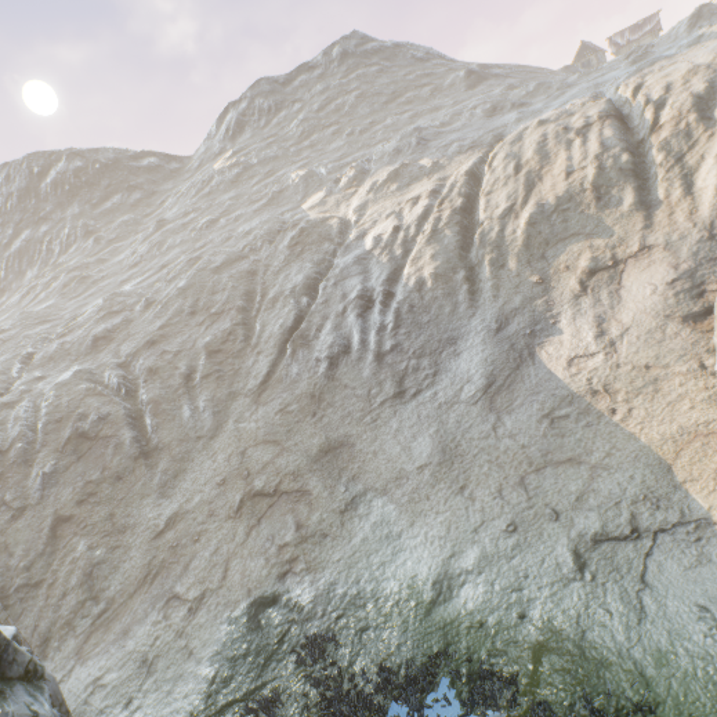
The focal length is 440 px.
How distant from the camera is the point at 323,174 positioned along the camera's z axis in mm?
56957

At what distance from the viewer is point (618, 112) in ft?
101

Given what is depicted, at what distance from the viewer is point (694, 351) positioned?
15824mm

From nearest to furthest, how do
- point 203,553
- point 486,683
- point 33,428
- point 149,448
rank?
1. point 486,683
2. point 203,553
3. point 149,448
4. point 33,428

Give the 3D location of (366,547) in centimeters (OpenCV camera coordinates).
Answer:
(26, 657, 1501)

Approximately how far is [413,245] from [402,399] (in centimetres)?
1389

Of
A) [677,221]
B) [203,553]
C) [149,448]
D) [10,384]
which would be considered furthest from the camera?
[10,384]

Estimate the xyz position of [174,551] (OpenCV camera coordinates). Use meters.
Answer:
(-7.72, 8.12, 17.69)

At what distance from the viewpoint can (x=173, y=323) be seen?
35015mm

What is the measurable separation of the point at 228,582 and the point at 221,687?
12.0 feet

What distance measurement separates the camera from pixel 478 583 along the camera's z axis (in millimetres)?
12409

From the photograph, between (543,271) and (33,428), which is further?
(33,428)

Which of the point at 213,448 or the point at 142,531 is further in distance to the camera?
the point at 213,448

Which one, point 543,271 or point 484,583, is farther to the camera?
point 543,271

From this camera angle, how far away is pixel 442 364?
21.8m

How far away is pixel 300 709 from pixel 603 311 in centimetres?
1830

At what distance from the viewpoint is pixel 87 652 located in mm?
15036

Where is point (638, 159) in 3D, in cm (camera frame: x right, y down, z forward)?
(1549, -1097, 2618)

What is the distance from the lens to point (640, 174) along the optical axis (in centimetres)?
2489

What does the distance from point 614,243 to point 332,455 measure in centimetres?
1664

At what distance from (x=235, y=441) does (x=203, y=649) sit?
33.9 feet

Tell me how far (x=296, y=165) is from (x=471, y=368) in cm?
5650

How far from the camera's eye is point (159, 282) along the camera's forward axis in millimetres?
43839
